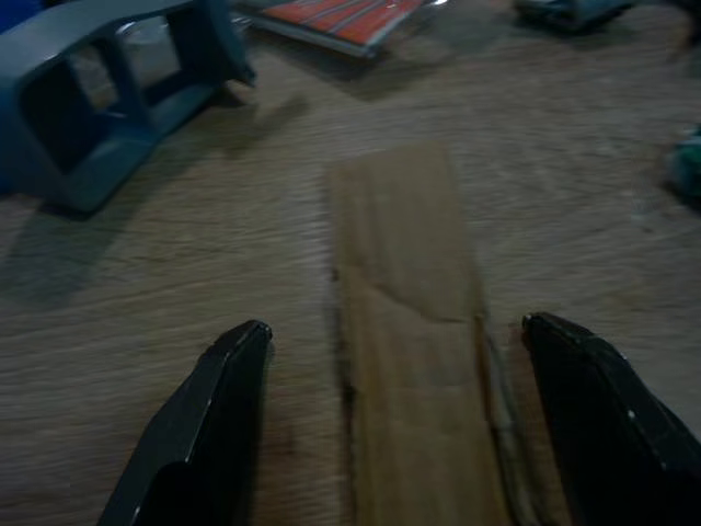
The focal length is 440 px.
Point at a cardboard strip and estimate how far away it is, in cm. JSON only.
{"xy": [427, 468], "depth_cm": 8.8}
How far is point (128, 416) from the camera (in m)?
0.102
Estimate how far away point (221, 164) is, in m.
0.157
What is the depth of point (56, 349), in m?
0.114
